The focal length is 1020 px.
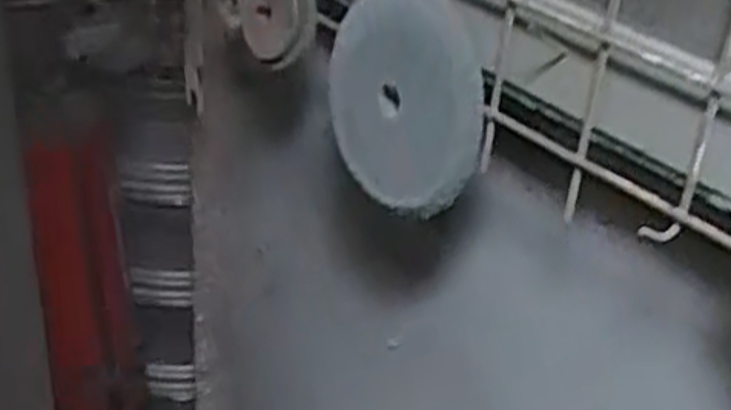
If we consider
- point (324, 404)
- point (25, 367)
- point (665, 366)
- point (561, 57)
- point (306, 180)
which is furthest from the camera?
point (25, 367)

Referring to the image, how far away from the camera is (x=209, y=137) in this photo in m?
0.78

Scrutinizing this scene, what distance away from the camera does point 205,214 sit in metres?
0.81

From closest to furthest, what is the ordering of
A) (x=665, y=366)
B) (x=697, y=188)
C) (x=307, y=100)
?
(x=697, y=188)
(x=665, y=366)
(x=307, y=100)

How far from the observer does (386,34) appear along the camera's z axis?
494 millimetres

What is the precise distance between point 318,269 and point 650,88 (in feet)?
1.25

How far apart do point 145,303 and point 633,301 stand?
118.3 centimetres

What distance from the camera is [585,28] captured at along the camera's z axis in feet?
1.38

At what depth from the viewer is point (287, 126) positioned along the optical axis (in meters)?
0.65

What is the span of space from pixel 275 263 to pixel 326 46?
0.23 metres

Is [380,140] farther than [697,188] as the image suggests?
Yes

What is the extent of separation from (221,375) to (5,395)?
30.10 inches

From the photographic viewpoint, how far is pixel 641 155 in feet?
1.31

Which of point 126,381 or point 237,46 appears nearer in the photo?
point 237,46

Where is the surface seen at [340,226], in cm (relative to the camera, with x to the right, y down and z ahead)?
(-1.7, 1.4, 68.0)

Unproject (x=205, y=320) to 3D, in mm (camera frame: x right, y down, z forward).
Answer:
(-127, 92, 810)

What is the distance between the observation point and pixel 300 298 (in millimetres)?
753

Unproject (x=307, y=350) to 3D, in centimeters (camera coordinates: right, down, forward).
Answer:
(-4.4, 11.1, 77.0)

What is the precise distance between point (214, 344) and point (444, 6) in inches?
16.96

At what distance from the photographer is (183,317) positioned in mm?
1551

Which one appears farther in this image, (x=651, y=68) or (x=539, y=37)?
(x=539, y=37)

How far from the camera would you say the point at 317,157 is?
645mm

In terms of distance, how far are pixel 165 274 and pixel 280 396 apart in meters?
0.75
